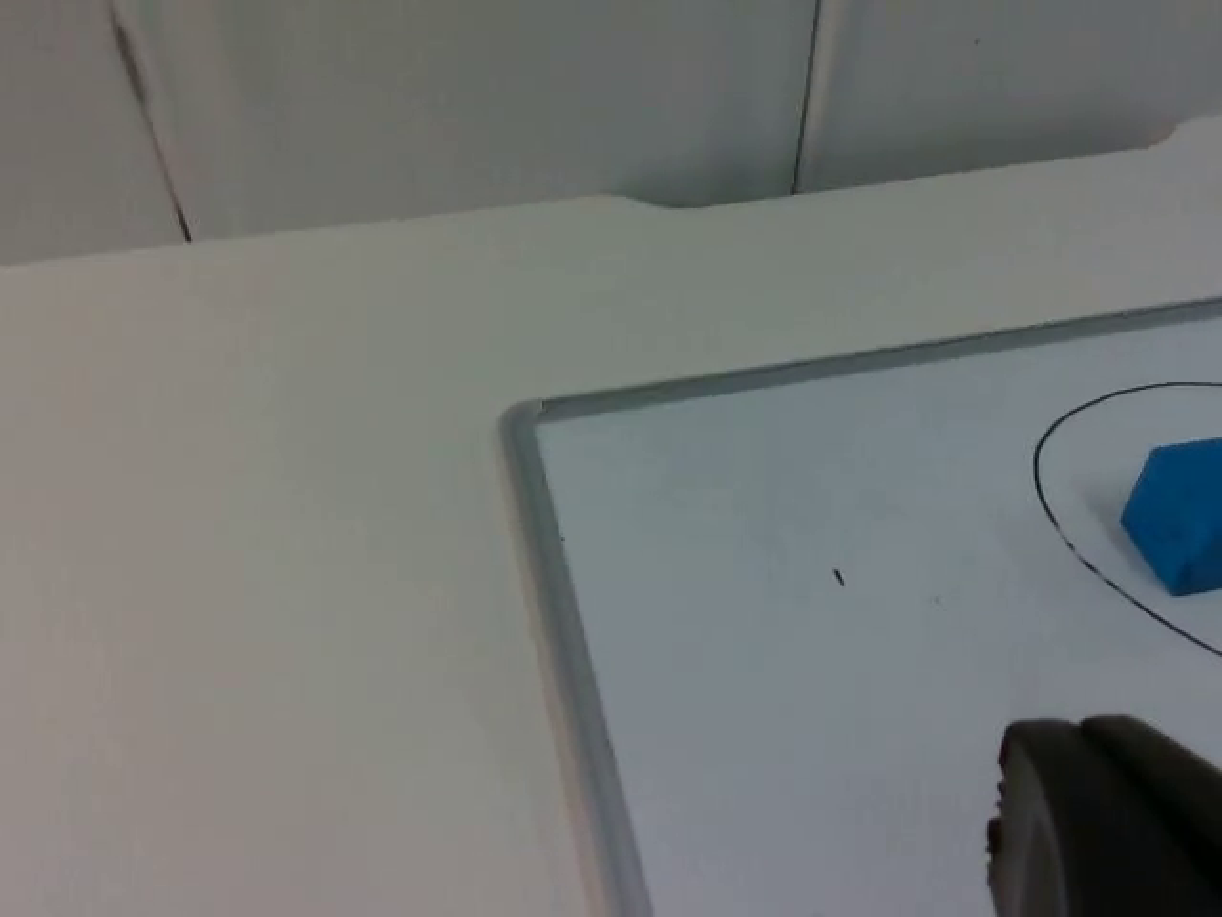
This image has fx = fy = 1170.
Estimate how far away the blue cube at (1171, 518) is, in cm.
53.3
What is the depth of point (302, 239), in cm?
73.6
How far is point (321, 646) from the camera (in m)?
0.513
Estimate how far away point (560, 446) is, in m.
0.605
